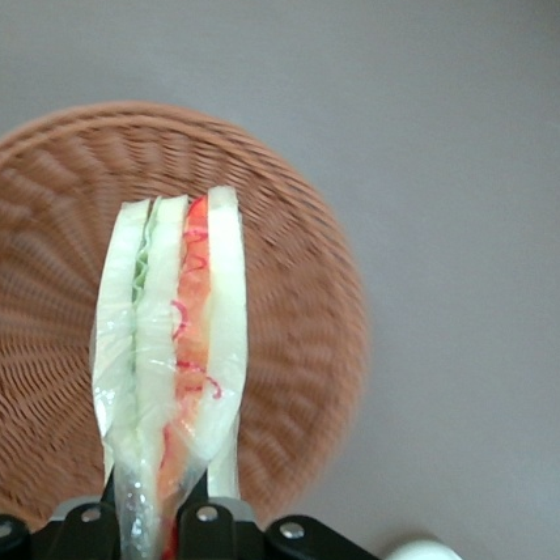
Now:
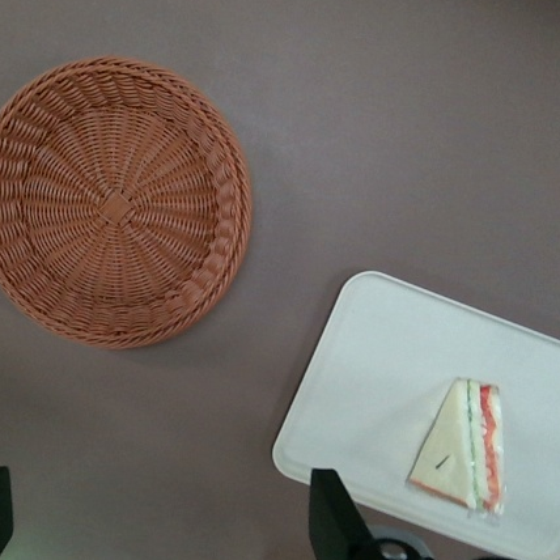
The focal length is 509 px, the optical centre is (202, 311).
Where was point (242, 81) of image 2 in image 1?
[389, 231]
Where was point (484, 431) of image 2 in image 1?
out of view
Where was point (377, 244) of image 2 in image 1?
[465, 511]
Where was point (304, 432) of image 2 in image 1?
out of view
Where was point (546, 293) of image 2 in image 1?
out of view
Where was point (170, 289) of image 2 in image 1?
hidden
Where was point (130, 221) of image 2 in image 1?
hidden
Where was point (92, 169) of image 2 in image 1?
hidden
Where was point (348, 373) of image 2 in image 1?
out of view
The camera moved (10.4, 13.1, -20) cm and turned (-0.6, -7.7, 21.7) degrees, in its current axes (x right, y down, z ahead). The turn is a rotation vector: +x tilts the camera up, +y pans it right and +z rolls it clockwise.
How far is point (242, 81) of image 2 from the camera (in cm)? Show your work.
Match in image 1: (389, 231)
Lens distortion: small
With the camera's turn undone = (389, 231) rotated by (0.6, 7.7, -21.7) degrees = (422, 140)
Shift in x = 422 - 242 = 180 px
Pixels from centre = 422 - 202 = 220 px
Depth = (focal length * move right - pixels from centre * move ahead) / shift = (509 * 10.4 - 220 * (-20)) / 180 = (5293.6 - (-4400)) / 180 = 9693.6 / 180 = 53.9 cm
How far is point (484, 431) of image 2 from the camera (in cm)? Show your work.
Match in image 1: out of view, so can't triangulate
Depth by eye ~ 54.8 cm
